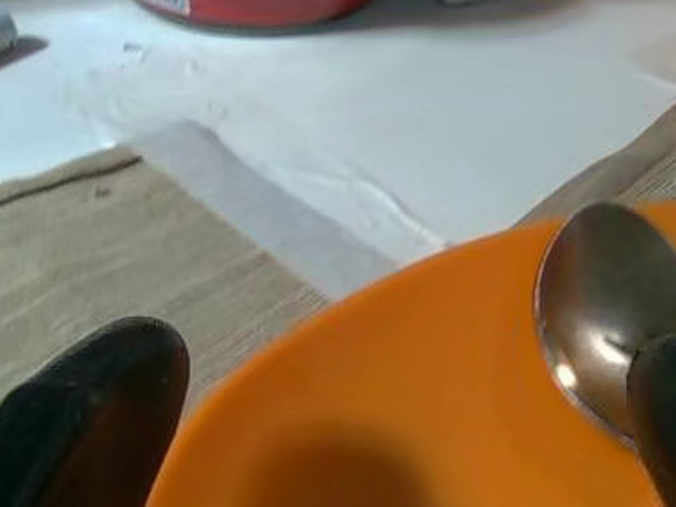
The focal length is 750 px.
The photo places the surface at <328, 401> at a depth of 13.1 cm.
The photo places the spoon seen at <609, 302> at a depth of 14.5 cm.
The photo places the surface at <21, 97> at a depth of 22.8 cm.
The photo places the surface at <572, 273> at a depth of 15.2 cm.
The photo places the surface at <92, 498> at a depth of 7.3 cm.
